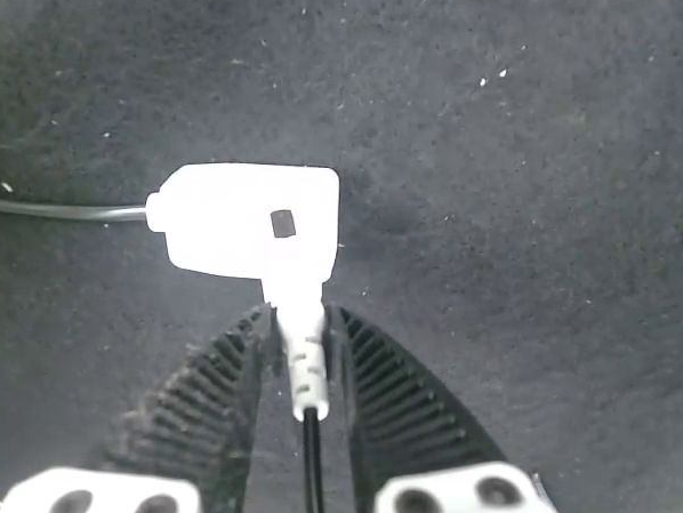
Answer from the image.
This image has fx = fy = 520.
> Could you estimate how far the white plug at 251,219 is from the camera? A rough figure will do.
About 0.15 m
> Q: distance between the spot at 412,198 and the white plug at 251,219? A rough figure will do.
About 0.05 m
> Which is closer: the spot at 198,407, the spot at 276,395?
The spot at 198,407
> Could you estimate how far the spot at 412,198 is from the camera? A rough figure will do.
About 0.16 m
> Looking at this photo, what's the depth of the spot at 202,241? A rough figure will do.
About 0.16 m
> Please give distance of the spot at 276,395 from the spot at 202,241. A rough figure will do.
About 0.08 m
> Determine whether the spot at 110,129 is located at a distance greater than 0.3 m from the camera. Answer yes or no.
No
